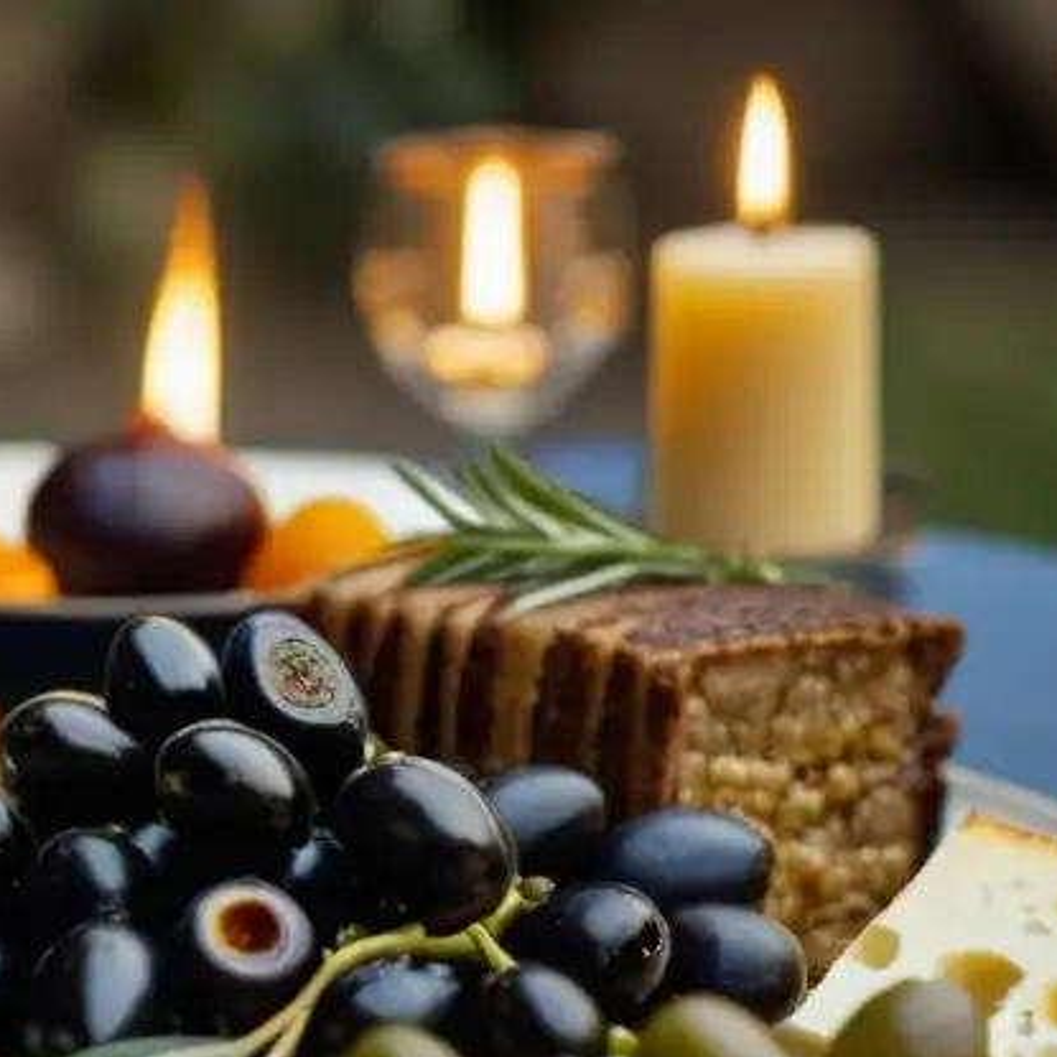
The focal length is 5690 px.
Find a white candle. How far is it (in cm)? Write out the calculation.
Position in the image: (767, 368)
Opposite edges: (762, 77), (767, 556)
Apparent size = √((767 − 762)² + (556 − 77)²) = 479 px
Real size ≈ 9.6 cm
Depth = focal length × real size / apparent size = 5690 × 9.6 / 479 = 114.0 cm
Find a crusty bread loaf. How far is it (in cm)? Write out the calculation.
Position in the image: (683, 714)
Opposite edges: (304, 615), (938, 775)
Apparent size = √((938 − 304)² + (775 − 615)²) = 654 px
Real size ≈ 11.0 cm
Depth = focal length × real size / apparent size = 5690 × 11.0 / 654 = 95.7 cm
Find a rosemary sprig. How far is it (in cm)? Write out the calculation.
Position in the image: (556, 538)
Opposite edges: (403, 480), (831, 579)
Apparent size = √((831 − 403)² + (579 − 480)²) = 439 px
Real size ≈ 7.6 cm
Depth = focal length × real size / apparent size = 5690 × 7.6 / 439 = 98.5 cm
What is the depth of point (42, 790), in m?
0.857
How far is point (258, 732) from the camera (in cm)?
84.9
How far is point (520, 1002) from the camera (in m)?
0.792
